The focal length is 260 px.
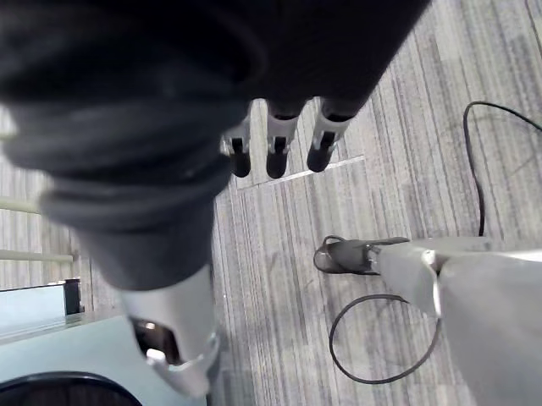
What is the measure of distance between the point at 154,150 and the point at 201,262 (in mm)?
31

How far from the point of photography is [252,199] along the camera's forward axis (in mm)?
663

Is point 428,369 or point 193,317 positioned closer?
point 193,317

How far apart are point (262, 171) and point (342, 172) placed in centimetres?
20.2

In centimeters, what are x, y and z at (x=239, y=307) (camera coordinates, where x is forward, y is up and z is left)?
(65.1, -24.1, 6.4)

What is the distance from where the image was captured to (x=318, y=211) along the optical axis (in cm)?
59.0

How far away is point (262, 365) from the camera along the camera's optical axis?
612mm

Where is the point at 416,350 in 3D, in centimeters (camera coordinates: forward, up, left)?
(48.9, -26.5, -29.3)

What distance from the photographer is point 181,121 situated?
47 millimetres

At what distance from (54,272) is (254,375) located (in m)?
0.844

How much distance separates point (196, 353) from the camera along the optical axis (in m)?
0.076

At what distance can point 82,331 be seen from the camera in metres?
0.440

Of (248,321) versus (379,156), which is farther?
(248,321)

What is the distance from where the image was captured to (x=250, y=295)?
641 mm

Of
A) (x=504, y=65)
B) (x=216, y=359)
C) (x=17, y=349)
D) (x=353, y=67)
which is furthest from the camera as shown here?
(x=504, y=65)

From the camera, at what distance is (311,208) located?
0.598m

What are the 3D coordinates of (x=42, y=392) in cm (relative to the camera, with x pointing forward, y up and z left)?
(36.8, -26.8, 33.0)

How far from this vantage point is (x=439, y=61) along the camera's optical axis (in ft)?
1.697

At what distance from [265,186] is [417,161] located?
0.338 m

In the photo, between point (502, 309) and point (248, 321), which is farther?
point (248, 321)

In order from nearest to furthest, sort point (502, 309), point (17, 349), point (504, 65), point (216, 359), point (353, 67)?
point (353, 67) → point (216, 359) → point (502, 309) → point (17, 349) → point (504, 65)

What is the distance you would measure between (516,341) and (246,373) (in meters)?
0.630

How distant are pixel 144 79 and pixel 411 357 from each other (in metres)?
0.621
